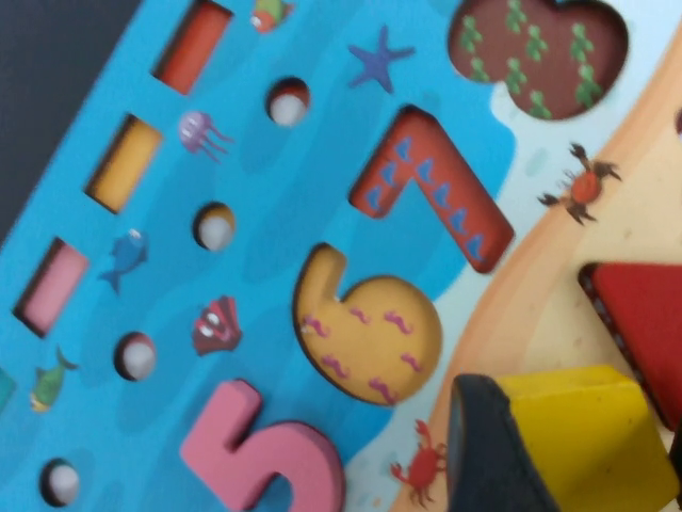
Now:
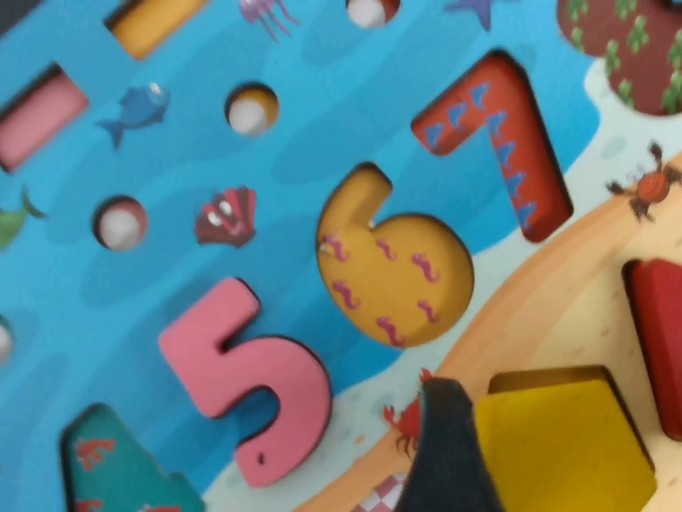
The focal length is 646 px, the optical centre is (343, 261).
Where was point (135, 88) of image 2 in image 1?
[120, 237]
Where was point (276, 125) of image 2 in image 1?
[236, 234]
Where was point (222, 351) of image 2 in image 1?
[232, 449]
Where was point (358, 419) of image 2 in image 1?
[370, 482]
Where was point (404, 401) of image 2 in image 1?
[408, 456]
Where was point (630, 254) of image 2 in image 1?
[581, 259]
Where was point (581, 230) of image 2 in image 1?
[528, 249]
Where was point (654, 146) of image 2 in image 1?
[576, 148]
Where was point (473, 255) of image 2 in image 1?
[433, 301]
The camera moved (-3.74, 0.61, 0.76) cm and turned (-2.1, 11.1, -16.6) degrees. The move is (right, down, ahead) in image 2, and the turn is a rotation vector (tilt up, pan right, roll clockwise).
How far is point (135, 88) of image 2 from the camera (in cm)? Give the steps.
Same point in image 1: (120, 237)
Lens distortion: small
Without the rotation = (120, 237) rotated by (2.1, -11.1, 16.6) degrees = (-10, 122)
Disparity in x = -10 - 135 = -145 px
Pixels from centre = -10 - 343 = -353 px
Depth = (focal length · move right - pixels from centre · move ahead) / disparity = (646 · (-3.74) - (-353) · 0.76) / (-145) = (-2416.04 - (-268.28)) / (-145) = -2147.76 / (-145) = 14.8 cm
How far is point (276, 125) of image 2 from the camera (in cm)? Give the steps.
Same point in image 1: (236, 234)
Lens distortion: small
Without the rotation = (236, 234) rotated by (2.1, -11.1, 16.6) degrees = (119, 159)
Disparity in x = 119 - 276 = -157 px
Pixels from centre = 119 - 343 = -224 px
Depth = (focal length · move right - pixels from centre · move ahead) / disparity = (646 · (-3.74) - (-224) · 0.76) / (-157) = (-2416.04 - (-170.24)) / (-157) = -2245.8 / (-157) = 14.3 cm
